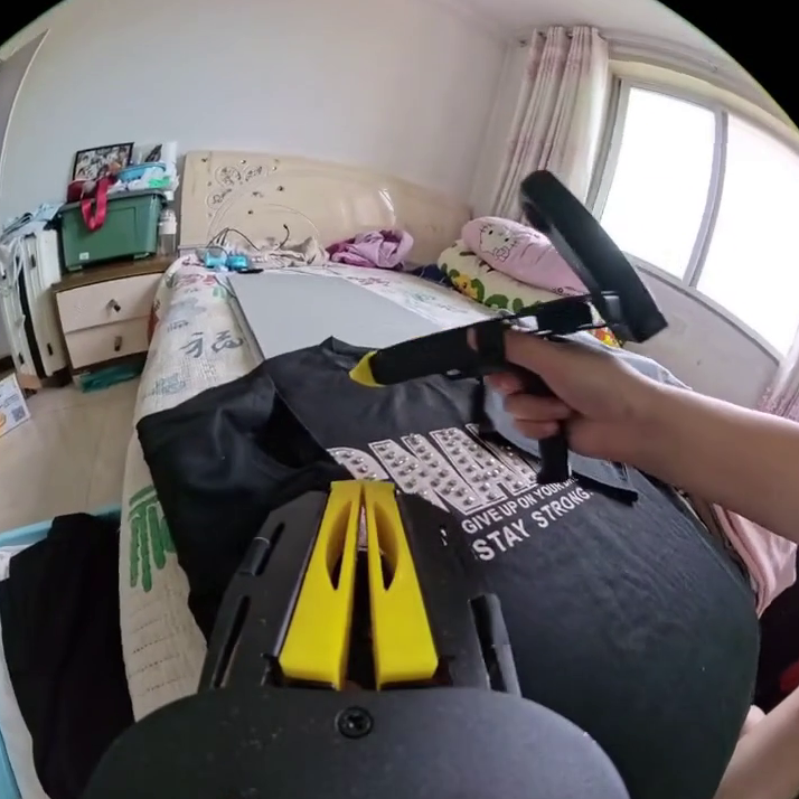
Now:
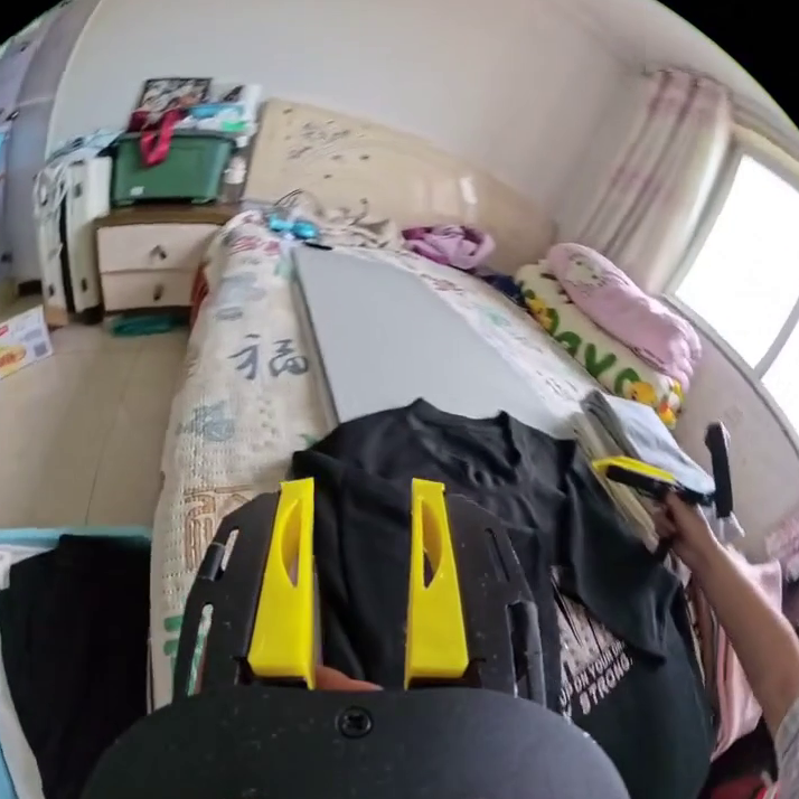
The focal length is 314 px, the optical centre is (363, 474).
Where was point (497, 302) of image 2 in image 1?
[422, 286]
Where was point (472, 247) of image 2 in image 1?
[393, 246]
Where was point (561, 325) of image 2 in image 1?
[486, 291]
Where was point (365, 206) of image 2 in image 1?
[287, 231]
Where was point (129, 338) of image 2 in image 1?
[98, 391]
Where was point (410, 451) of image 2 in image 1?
[327, 367]
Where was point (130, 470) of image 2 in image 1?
[116, 495]
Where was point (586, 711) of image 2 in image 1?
[547, 527]
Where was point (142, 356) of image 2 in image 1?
[113, 402]
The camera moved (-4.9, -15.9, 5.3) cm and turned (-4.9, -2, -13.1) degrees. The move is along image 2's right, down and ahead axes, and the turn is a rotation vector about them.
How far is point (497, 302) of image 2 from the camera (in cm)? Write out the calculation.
Match in image 1: (422, 286)
Lens distortion: too large to triangulate
Estimated depth: about 119.5 cm
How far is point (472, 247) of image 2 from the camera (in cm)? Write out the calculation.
Match in image 1: (393, 246)
Lens distortion: too large to triangulate
Estimated depth: about 136.3 cm
